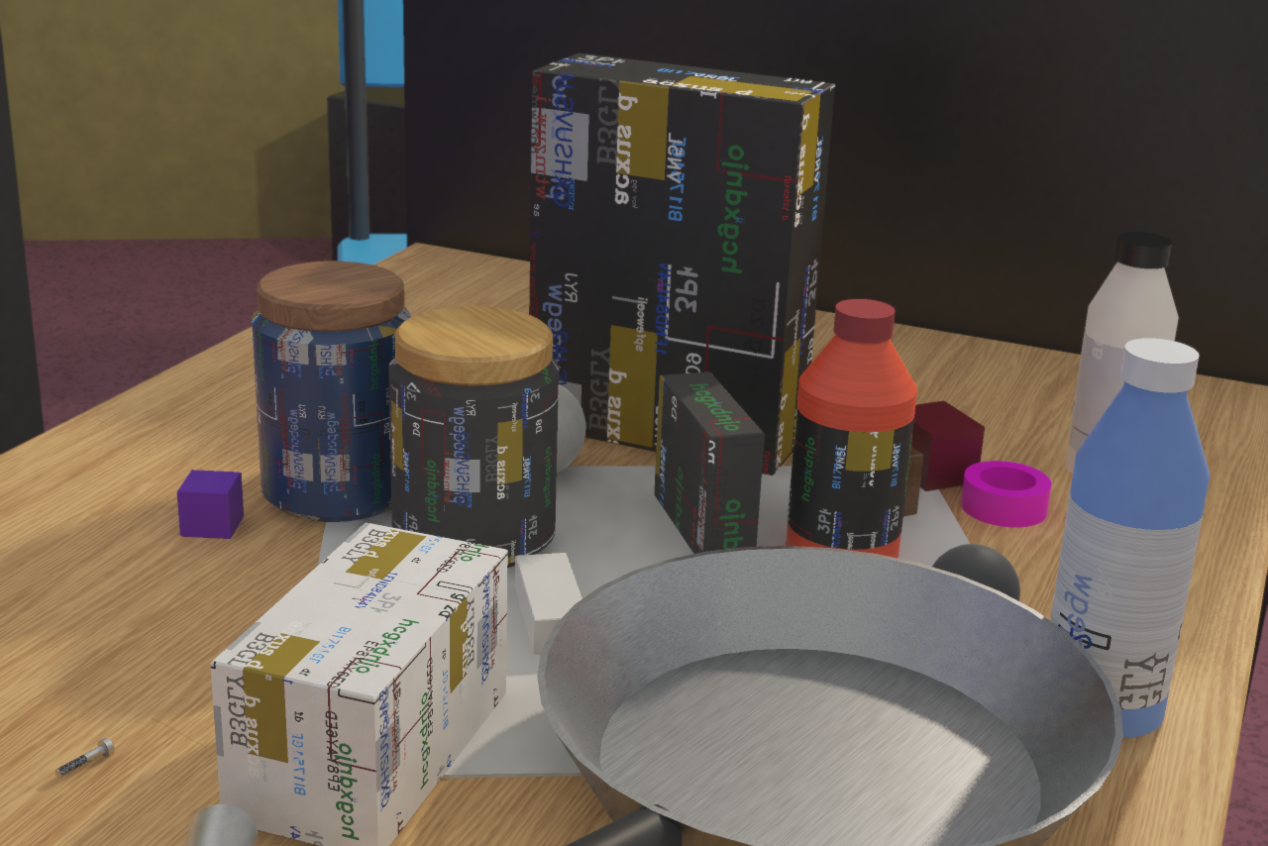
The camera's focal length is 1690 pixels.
Along the viewing direction, how far away is the pan seen at 824,704? Use cm. Roughly is fine.
Answer:
In this image, the depth of the pan seen at 824,704 is roughly 76 centimeters.
Based on this photo, what's the distance between the jar seen at 475,428 and point 249,423? Use cm. Roughly is fine.
Answer:
The distance separating the jar seen at 475,428 and point 249,423 is roughly 26 centimeters.
between the block seen at 210,504 and point 770,709 which is further from camera
Answer:
Looking at the block seen at 210,504 and point 770,709, the one further back is the block seen at 210,504.
Compute the depth of the jar seen at 475,428 in camera coordinates. Use cm. Roughly is fine.
Answer:
The depth of the jar seen at 475,428 is 83 centimeters.
How much more remote from the camera is point 249,423 than the box seen at 707,463? Use cm. Roughly is fine.
Answer:
The depth offset of point 249,423 relative to the box seen at 707,463 is 18 centimeters.
Which one is less deep in the scene, point 671,711 or point 1091,269?
Answer:
Depth-wise, of point 671,711 and point 1091,269, the nearer is point 671,711.
